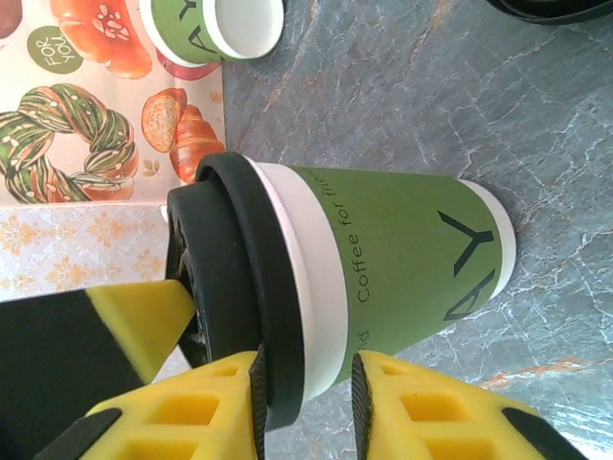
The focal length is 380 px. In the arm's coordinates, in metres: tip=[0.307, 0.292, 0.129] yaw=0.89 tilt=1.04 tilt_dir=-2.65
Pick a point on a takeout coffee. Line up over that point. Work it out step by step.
Takeout coffee: at (393, 259)
Spot straight below the gripper: (311, 367)
Offset right in the image ≈ -0.007 m (measured in the arm's xy plane; from this camera angle, the point appears right of the landing spot)
Offset up in the image ≈ 0.023 m
Image right, in the arm's axes = (cos(yaw), sin(yaw)) = (cos(0.89), sin(0.89)) = (0.629, 0.777)
Image up, in the arm's axes = (-sin(yaw), cos(yaw)) = (-0.777, 0.629)
Move = offset right × image right + offset up × image up = -0.007 × (0.629, 0.777) + 0.023 × (-0.777, 0.629) = (-0.022, 0.009) m
Goal = tip + move = (0.307, 0.292) + (-0.022, 0.009) = (0.285, 0.301) m
Distance to move = √((-0.022)² + 0.009²) = 0.024 m
Already lined up (within 0.02 m)? 0.024 ≥ 0.02, so no
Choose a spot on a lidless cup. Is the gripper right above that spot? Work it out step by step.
Lidless cup: at (215, 29)
Spot straight below the gripper: (311, 367)
Offset right in the image ≈ -0.198 m
Offset up in the image ≈ 0.157 m
Image right, in the arm's axes = (cos(yaw), sin(yaw)) = (cos(0.89), sin(0.89)) = (0.629, 0.777)
Image up, in the arm's axes = (-sin(yaw), cos(yaw)) = (-0.777, 0.629)
Move = offset right × image right + offset up × image up = -0.198 × (0.629, 0.777) + 0.157 × (-0.777, 0.629) = (-0.247, -0.055) m
Goal = tip + move = (0.307, 0.292) + (-0.247, -0.055) = (0.060, 0.237) m
Distance to move = √((-0.247)² + (-0.055)²) = 0.253 m
Lined up (within 0.02 m)? 0.253 ≥ 0.02, so no
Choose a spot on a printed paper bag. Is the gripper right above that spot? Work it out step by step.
Printed paper bag: at (86, 125)
Spot straight below the gripper: (311, 367)
Offset right in the image ≈ -0.316 m
Offset up in the image ≈ 0.099 m
Image right, in the arm's axes = (cos(yaw), sin(yaw)) = (cos(0.89), sin(0.89)) = (0.629, 0.777)
Image up, in the arm's axes = (-sin(yaw), cos(yaw)) = (-0.777, 0.629)
Move = offset right × image right + offset up × image up = -0.316 × (0.629, 0.777) + 0.099 × (-0.777, 0.629) = (-0.276, -0.183) m
Goal = tip + move = (0.307, 0.292) + (-0.276, -0.183) = (0.031, 0.109) m
Distance to move = √((-0.276)² + (-0.183)²) = 0.331 m
Lined up (within 0.02 m)? 0.331 ≥ 0.02, so no
